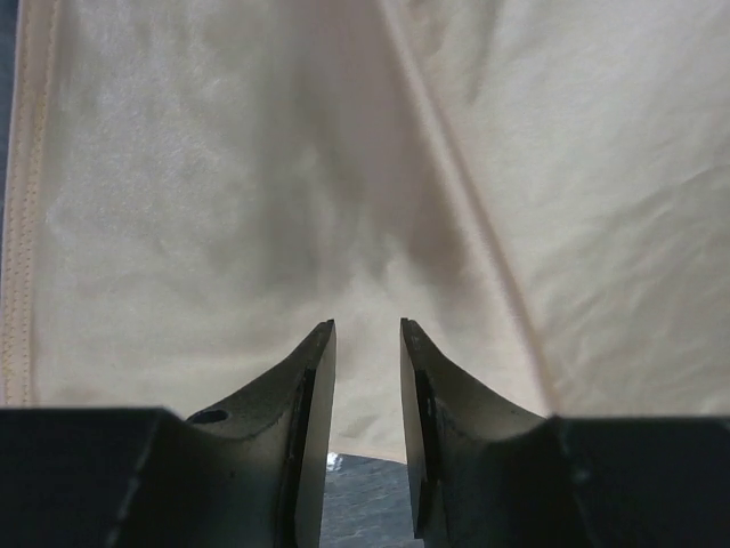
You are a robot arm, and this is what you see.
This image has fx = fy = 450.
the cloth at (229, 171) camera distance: 13.5 centimeters.
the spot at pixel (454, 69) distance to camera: 13.3 centimeters.
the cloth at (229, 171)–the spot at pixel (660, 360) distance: 23.2 centimeters.
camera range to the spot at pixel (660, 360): 23.3 centimeters.
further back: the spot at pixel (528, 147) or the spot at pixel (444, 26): The spot at pixel (528, 147).
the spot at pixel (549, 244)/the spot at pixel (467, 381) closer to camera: The spot at pixel (467, 381).
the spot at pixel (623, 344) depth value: 21.9 centimeters.
